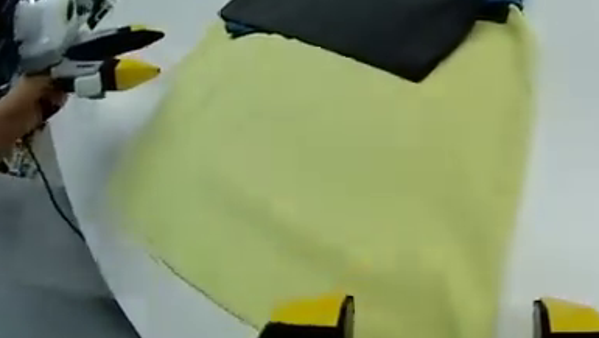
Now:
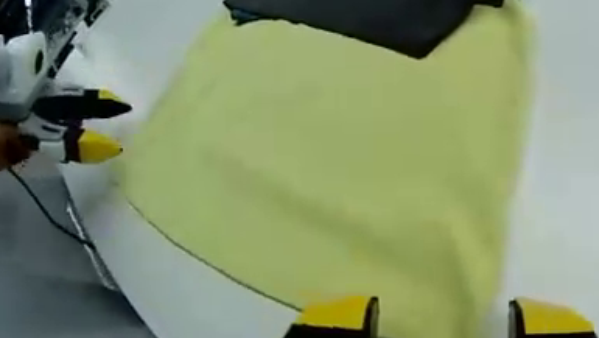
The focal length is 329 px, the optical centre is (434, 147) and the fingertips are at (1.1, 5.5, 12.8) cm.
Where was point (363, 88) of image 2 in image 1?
[357, 113]
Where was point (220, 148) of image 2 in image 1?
[214, 173]
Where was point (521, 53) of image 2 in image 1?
[525, 74]
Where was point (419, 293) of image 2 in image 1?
[410, 335]
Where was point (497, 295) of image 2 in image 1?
out of view
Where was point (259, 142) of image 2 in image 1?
[252, 169]
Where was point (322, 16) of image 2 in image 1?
[318, 31]
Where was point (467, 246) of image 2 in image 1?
[462, 288]
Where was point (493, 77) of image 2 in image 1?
[495, 103]
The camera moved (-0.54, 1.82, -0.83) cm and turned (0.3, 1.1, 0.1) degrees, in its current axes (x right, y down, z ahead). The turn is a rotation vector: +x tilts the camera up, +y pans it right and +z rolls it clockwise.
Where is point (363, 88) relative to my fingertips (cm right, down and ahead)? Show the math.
In image 1: (357, 113)
Lens distortion: small
With the camera's turn undone = (357, 113) rotated by (-0.3, -1.1, -0.1) degrees = (350, 115)
Parallax in y = 115 − 88 = 27 px
Pixels from centre = 115 − 147 = -32 px
Depth = (focal length × move down − pixels from centre × move ahead) / parallax = (329 × 1.82 − (-32) × (-0.83)) / 27 = (598.78 − 26.56) / 27 = 572.22 / 27 = 21.2 cm
Right of the camera ≈ -4.8 cm
Down from the camera ≈ -4.0 cm
Offset = (right, down, depth) − fingertips = (-4.8, -4.0, 21.2) − (1.1, 5.5, 12.8) = (-5.9, -9.5, 8.4) cm
Between the fingers? no
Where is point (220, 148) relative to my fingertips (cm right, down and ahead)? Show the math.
In image 1: (214, 173)
Lens distortion: too large to triangulate
Depth ≈ 19.8 cm
Right of the camera ≈ -15.3 cm
Down from the camera ≈ 0.1 cm
Offset = (right, down, depth) − fingertips = (-15.3, 0.1, 19.8) − (1.1, 5.5, 12.8) = (-16.4, -5.4, 7.0) cm
Between the fingers? no
